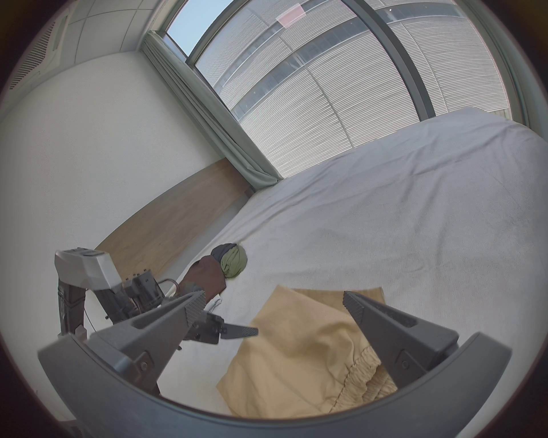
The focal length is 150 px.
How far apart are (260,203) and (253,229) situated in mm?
387

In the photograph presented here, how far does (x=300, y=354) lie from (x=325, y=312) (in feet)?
0.241

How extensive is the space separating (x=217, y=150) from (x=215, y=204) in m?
0.576

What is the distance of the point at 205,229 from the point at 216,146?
0.811 m

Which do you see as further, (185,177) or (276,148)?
(276,148)

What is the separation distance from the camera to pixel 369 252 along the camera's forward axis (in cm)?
25.5

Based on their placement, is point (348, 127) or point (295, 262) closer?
point (295, 262)

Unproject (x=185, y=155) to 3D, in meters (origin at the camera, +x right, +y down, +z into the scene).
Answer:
(-0.759, -0.550, 1.104)

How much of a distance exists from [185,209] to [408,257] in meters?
1.180

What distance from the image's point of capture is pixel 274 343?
0.199 m

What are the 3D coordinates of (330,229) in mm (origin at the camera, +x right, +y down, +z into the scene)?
(154, 28, 387)

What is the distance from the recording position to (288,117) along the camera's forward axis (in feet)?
3.460

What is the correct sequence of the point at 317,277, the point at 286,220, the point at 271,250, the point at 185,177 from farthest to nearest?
the point at 185,177 → the point at 286,220 → the point at 271,250 → the point at 317,277

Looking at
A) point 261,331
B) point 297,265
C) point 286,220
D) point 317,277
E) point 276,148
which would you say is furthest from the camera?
point 276,148

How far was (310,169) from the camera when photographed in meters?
1.046

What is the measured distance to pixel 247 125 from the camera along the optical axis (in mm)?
1196

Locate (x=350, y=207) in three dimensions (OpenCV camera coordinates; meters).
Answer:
(0.227, -0.036, 0.407)

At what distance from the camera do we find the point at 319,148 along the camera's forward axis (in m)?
1.115

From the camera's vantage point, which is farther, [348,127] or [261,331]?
[348,127]

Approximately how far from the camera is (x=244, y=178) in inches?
58.01

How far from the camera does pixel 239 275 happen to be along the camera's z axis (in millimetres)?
474

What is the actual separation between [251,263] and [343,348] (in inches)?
15.43

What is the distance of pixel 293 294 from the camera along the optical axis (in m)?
0.248
